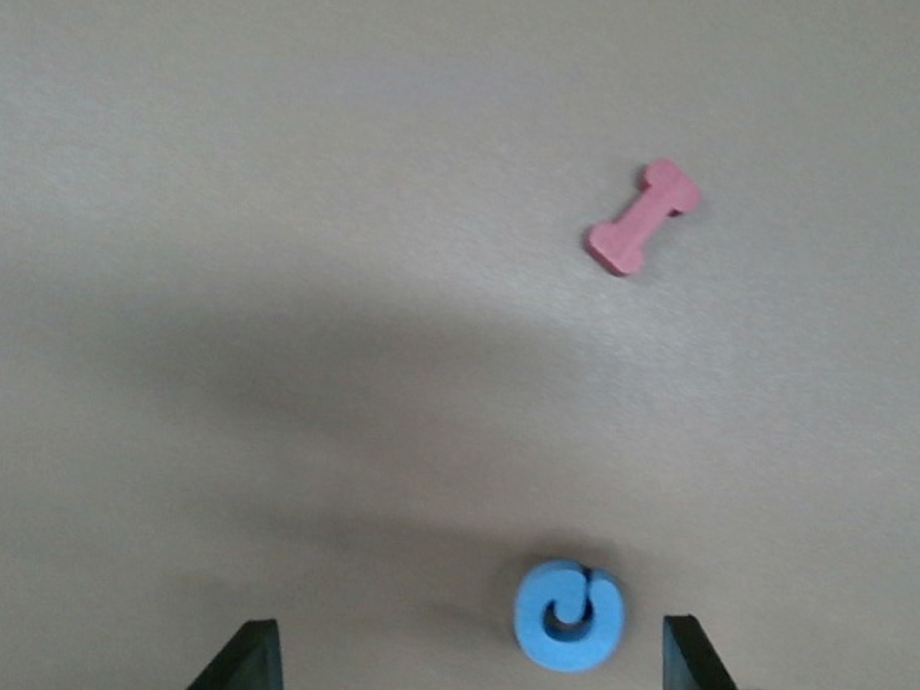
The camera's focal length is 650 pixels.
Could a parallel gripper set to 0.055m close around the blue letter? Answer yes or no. yes
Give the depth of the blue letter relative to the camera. 0.189m
